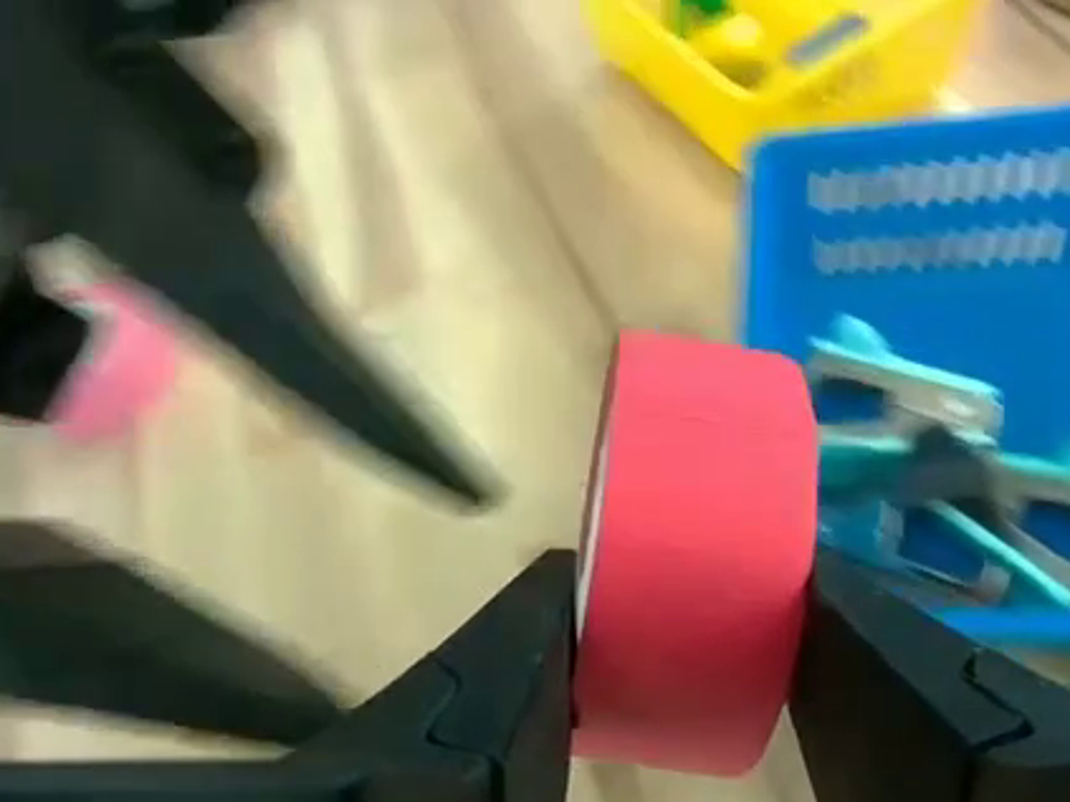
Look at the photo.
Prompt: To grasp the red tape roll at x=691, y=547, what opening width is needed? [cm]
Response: Best guess: 2.5 centimetres.

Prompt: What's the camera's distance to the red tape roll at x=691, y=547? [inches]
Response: About 3.5 inches.

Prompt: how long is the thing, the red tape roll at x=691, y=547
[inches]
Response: Best guess, 2.1 inches.

